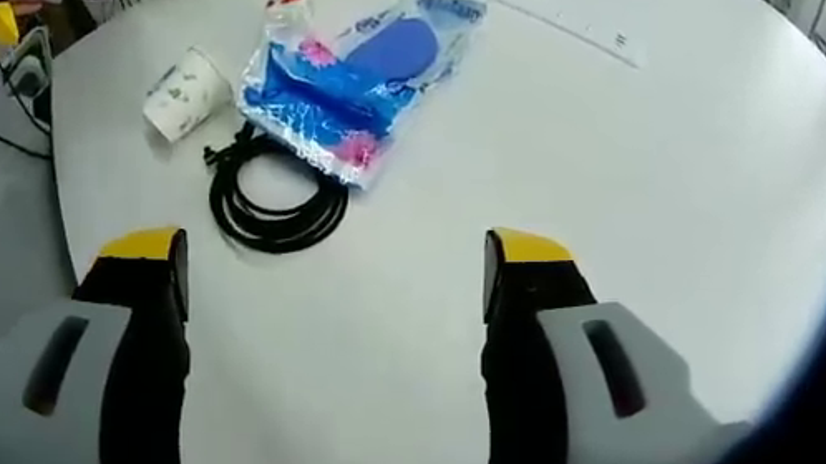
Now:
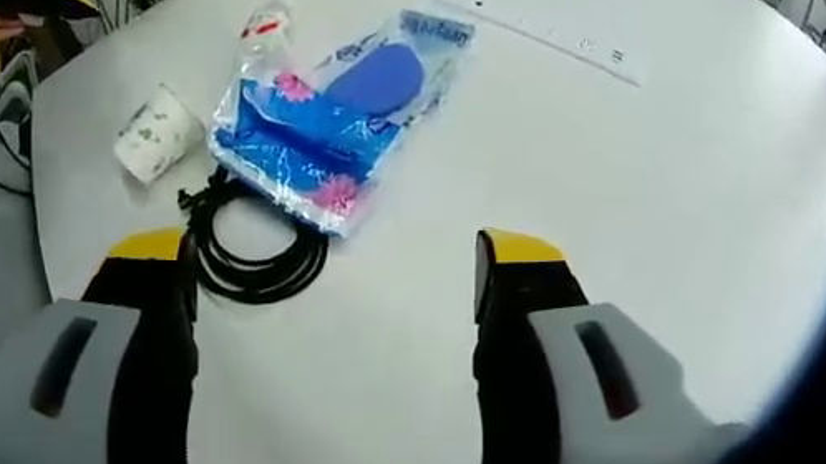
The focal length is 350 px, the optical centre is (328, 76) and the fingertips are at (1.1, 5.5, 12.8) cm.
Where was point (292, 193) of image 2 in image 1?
[317, 146]
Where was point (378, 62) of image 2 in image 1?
[396, 34]
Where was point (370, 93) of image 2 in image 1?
[388, 62]
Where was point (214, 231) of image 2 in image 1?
[239, 184]
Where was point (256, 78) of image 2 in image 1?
[283, 42]
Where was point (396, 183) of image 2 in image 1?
[413, 142]
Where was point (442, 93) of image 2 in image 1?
[454, 64]
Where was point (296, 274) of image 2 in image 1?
[317, 223]
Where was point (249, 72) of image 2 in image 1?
[275, 36]
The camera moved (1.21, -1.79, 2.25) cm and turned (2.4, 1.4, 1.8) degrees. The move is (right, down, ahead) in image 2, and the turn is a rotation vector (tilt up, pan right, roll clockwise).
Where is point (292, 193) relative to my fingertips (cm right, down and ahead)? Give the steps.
In image 1: (317, 146)
Lens distortion: too large to triangulate
Depth by eye ≈ 24.0 cm
Right of the camera ≈ -2.6 cm
Down from the camera ≈ 8.4 cm
Offset = (right, down, depth) - fingertips = (-2.6, 8.4, 24.0) - (1.1, 5.5, 12.8) = (-3.7, 2.9, 11.2) cm
Between the fingers? no
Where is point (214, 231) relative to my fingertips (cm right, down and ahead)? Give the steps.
In image 1: (239, 184)
Lens distortion: too large to triangulate
Depth by eye ≈ 25.0 cm
Right of the camera ≈ -9.1 cm
Down from the camera ≈ 12.4 cm
Offset = (right, down, depth) - fingertips = (-9.1, 12.4, 25.0) - (1.1, 5.5, 12.8) = (-10.2, 6.9, 12.2) cm
Between the fingers? no
